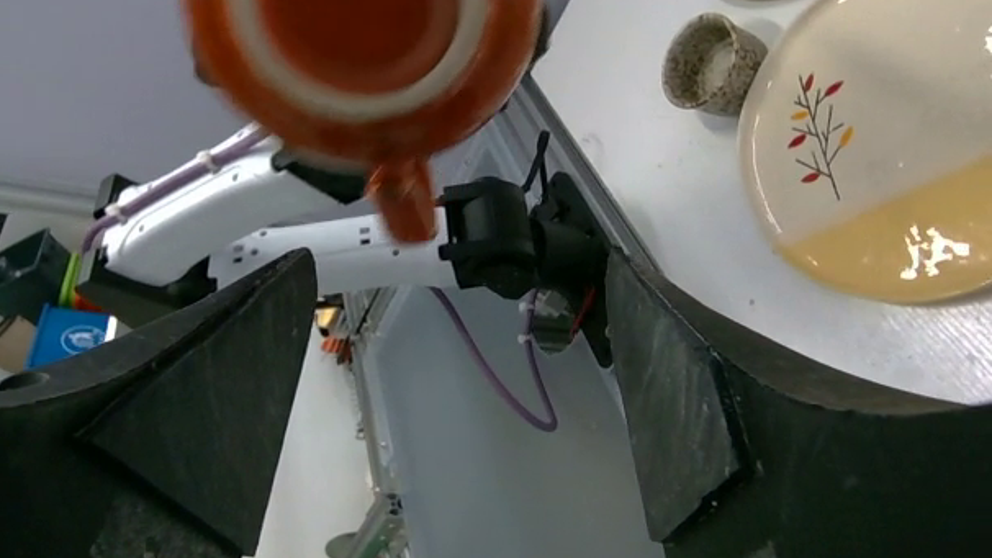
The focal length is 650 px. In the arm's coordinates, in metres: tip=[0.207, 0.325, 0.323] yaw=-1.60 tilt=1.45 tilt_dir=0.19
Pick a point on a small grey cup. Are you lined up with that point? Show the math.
Small grey cup: at (714, 58)
Spot straight below the gripper: right of the picture
Error right in the picture: about -0.145 m
Error up in the picture: about 0.261 m
Picture right, in the arm's axes = (cos(yaw), sin(yaw)) = (cos(-1.60), sin(-1.60)) = (-0.029, -1.000)
Picture up, in the arm's axes = (-sin(yaw), cos(yaw)) = (1.000, -0.029)
Move = error right * picture right + error up * picture up = -0.145 * (-0.029, -1.000) + 0.261 * (1.000, -0.029) = (0.265, 0.137) m
Goal = tip + move = (0.207, 0.325) + (0.265, 0.137) = (0.472, 0.462) m
Length of the move = sqrt(0.265^2 + 0.137^2) = 0.298 m
Lined up (within 0.02 m)? 0.298 >= 0.02, so no
